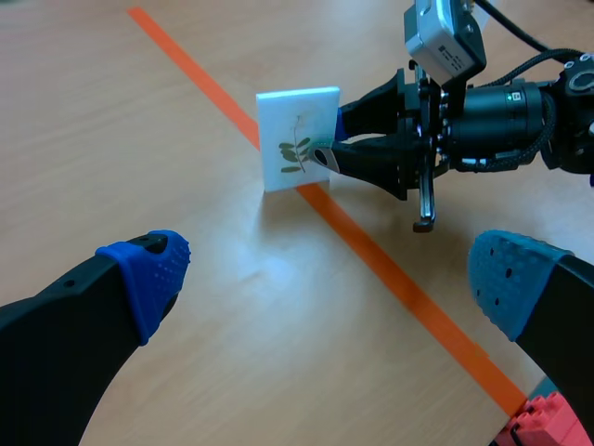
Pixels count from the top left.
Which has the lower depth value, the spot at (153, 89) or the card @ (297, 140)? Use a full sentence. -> Looking at the spot at (153, 89) and the card @ (297, 140), the camera sits closer to the card @ (297, 140).
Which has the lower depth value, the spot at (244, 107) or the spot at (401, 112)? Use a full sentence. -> Looking at the spot at (244, 107) and the spot at (401, 112), the camera sits closer to the spot at (401, 112).
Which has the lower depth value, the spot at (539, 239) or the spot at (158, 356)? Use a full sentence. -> Looking at the spot at (539, 239) and the spot at (158, 356), the camera sits closer to the spot at (158, 356).
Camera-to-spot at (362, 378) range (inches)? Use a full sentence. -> Relative to the camera, the spot at (362, 378) sits at a depth of 9.5 in.
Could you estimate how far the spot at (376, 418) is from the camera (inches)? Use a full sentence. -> The camera is separated from the spot at (376, 418) by 9.0 in.
